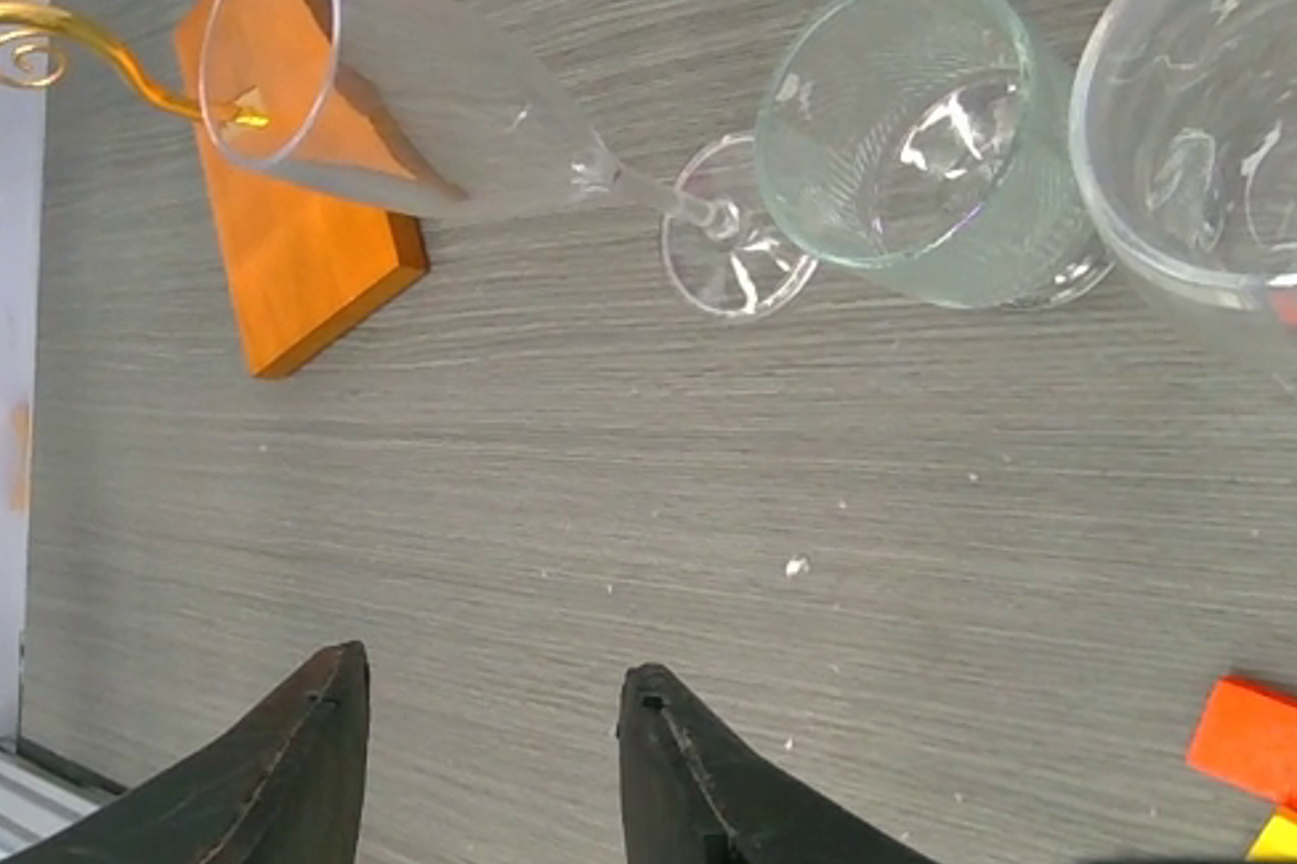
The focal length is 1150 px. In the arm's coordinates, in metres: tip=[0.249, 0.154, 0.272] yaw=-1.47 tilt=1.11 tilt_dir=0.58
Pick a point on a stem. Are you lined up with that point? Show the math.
Stem: at (713, 216)
Going straight down, the gripper lands at: (1098, 629)
Gap right in the image ≈ -0.123 m
Gap up in the image ≈ 0.146 m
Image right, in the arm's axes = (cos(yaw), sin(yaw)) = (cos(-1.47), sin(-1.47)) = (0.101, -0.995)
Image up, in the arm's axes = (-sin(yaw), cos(yaw)) = (0.995, 0.101)
Move = gap right · image right + gap up · image up = -0.123 · (0.101, -0.995) + 0.146 · (0.995, 0.101) = (0.133, 0.137) m
New position = tip + move = (0.249, 0.154) + (0.133, 0.137) = (0.382, 0.291) m
Distance to move = √(0.133² + 0.137²) = 0.191 m
Lined up (within 0.02 m)? 0.191 ≥ 0.02, so no
